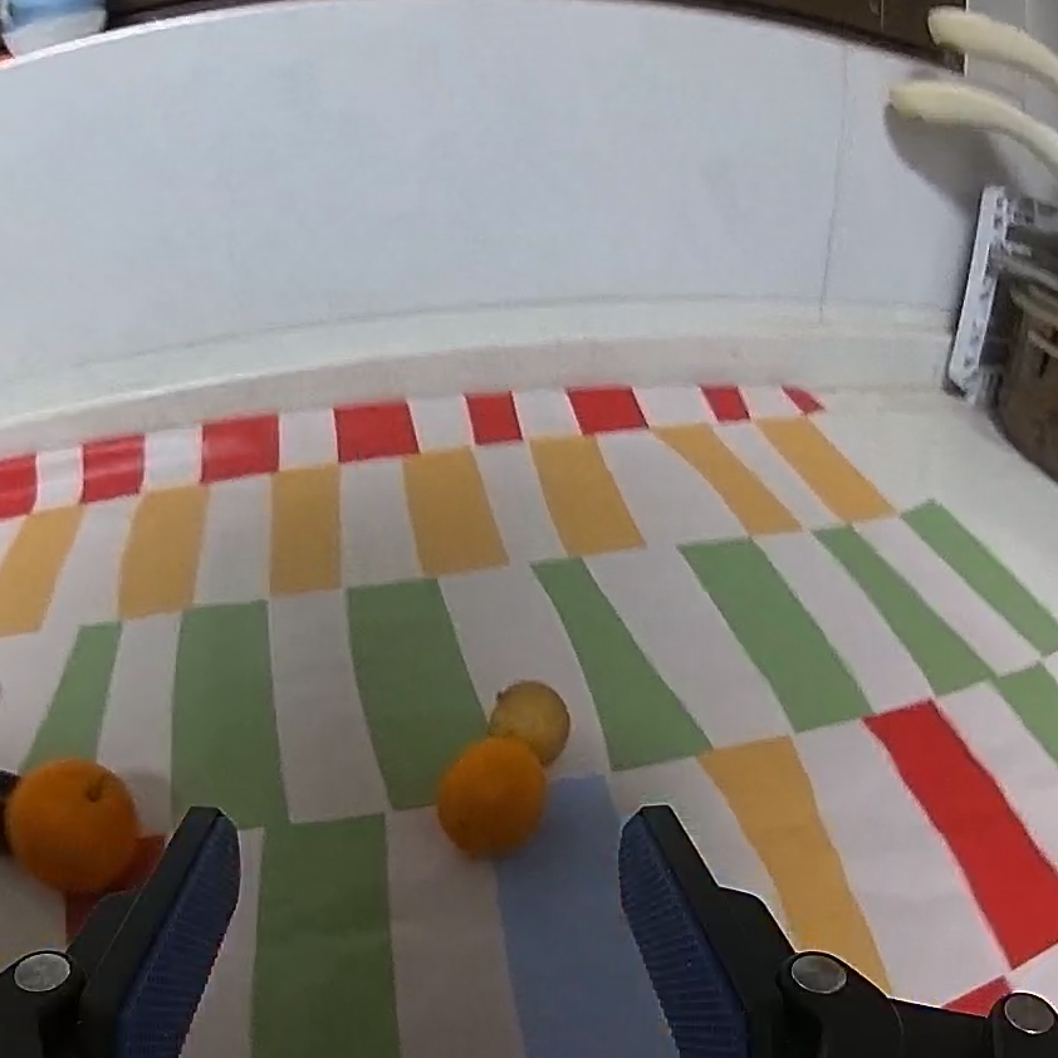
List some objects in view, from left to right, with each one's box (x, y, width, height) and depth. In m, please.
1. orange fruit: [4, 759, 138, 136], 0.193 m
2. orange fruit: [436, 735, 111, 122], 0.206 m
3. light brown round fruit: [489, 680, 81, 86], 0.233 m

